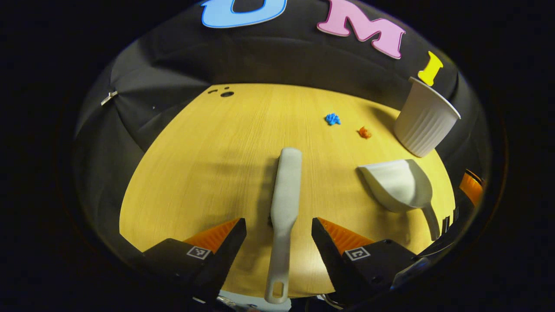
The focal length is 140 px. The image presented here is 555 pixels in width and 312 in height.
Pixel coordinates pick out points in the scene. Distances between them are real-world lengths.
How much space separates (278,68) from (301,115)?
0.295m

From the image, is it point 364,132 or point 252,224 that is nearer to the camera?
point 252,224

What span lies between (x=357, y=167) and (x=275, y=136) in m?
0.204

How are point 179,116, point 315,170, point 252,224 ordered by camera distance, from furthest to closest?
point 179,116
point 315,170
point 252,224

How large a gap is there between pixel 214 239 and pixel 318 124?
36.3 centimetres

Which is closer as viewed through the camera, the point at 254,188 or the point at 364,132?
the point at 254,188

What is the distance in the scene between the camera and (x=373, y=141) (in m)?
0.332

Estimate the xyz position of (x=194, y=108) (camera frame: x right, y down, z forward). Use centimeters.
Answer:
(-28.4, -19.9, 39.0)

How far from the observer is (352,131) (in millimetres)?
351

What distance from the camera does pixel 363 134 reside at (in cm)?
33.6

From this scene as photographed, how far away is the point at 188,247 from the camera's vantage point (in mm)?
61

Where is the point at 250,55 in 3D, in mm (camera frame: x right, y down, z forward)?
(-102, -447, 382)

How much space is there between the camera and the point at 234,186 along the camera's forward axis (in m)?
0.227

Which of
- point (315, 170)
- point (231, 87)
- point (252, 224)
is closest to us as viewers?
point (252, 224)

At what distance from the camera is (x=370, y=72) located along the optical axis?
0.379 meters

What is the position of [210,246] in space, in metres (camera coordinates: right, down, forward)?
(-0.050, 0.074, 0.075)

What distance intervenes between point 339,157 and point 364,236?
0.197 metres

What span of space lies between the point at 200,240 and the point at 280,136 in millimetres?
278

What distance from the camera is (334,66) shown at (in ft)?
1.341

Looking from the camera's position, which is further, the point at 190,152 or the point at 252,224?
the point at 190,152

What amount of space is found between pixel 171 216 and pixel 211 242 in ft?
0.551

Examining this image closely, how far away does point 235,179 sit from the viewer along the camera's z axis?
23.6 centimetres

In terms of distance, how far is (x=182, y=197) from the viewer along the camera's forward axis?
0.200 m
